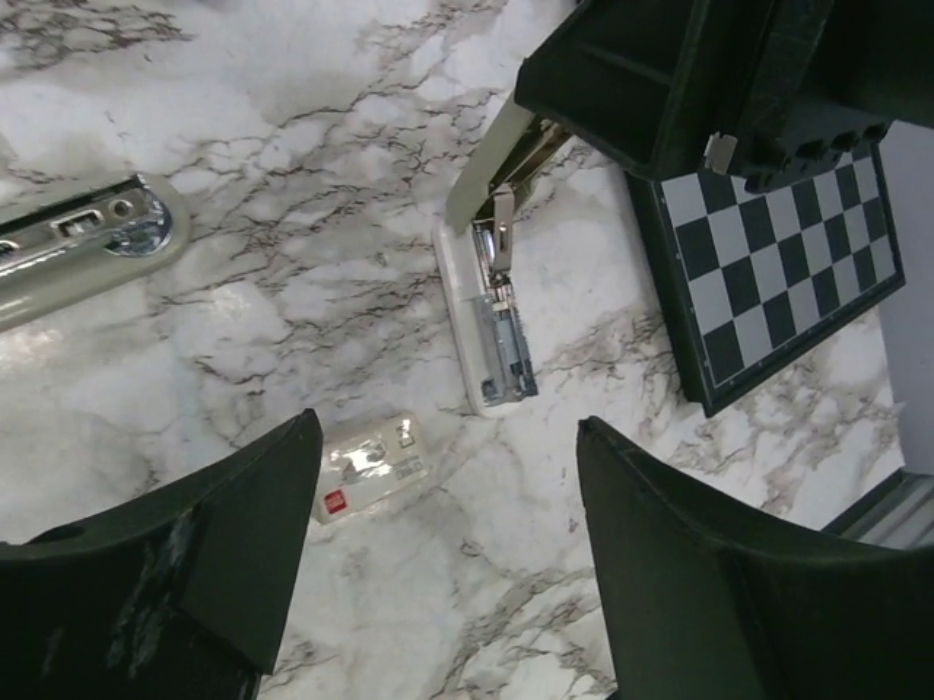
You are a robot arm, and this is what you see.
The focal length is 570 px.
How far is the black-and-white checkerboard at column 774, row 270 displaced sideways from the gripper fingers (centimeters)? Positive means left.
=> -22.4
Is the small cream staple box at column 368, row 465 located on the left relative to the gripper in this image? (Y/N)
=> Y
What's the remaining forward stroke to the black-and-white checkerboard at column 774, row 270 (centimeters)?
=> 22.8
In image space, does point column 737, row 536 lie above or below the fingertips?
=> below
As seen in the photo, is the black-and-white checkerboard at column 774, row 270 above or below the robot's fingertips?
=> above
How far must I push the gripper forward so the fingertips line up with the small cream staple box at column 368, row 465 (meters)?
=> 0.041
